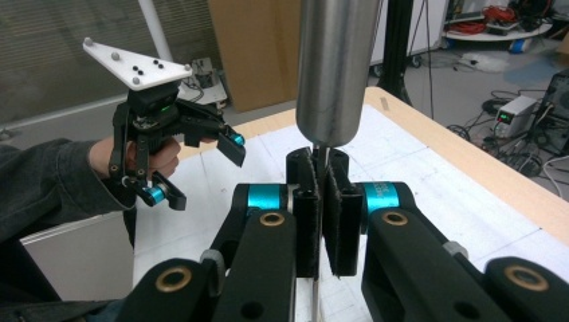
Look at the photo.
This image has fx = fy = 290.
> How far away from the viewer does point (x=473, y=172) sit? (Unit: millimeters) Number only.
465
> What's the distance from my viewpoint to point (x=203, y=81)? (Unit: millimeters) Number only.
2210
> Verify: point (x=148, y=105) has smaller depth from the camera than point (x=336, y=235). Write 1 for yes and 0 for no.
0
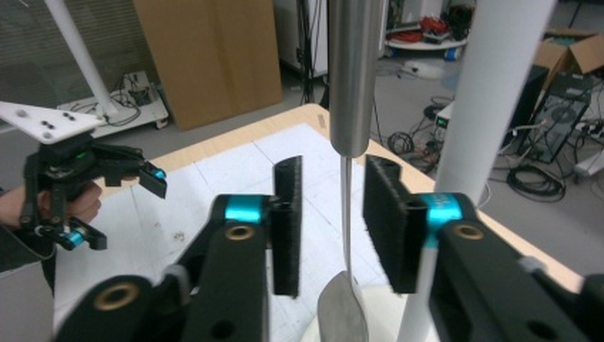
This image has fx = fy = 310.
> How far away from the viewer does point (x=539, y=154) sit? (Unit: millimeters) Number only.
1529
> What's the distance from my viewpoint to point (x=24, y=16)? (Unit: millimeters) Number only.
1953
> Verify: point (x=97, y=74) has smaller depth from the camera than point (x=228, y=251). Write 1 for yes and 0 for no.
0
